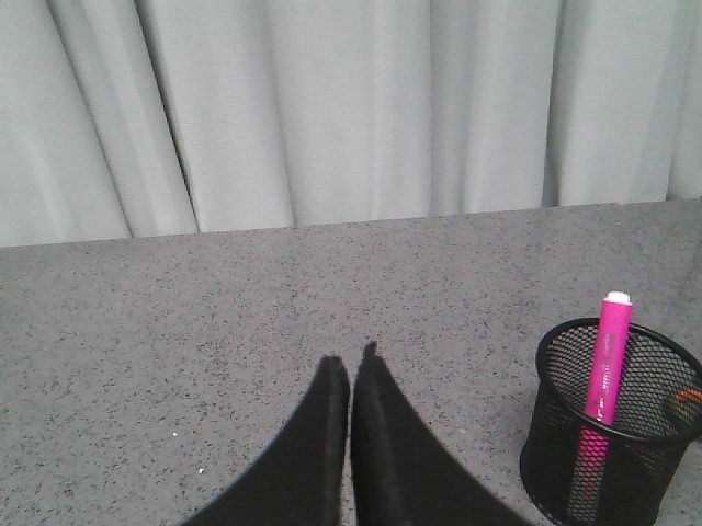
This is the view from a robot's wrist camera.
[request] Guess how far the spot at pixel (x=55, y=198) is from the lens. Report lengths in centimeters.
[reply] 56.2 centimeters
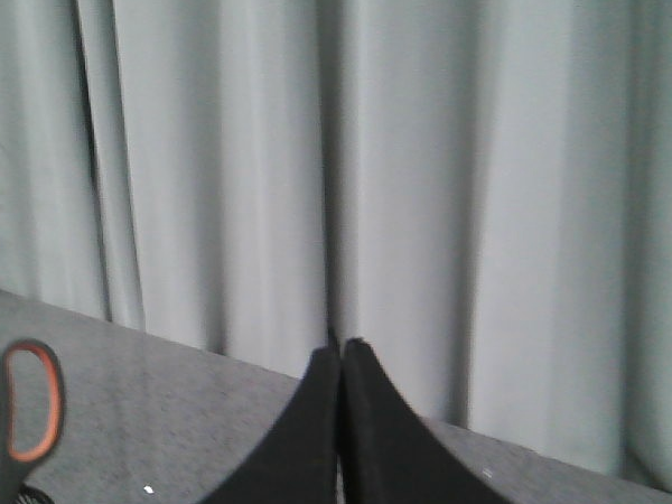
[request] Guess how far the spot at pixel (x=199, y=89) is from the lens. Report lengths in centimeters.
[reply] 59.5 centimeters
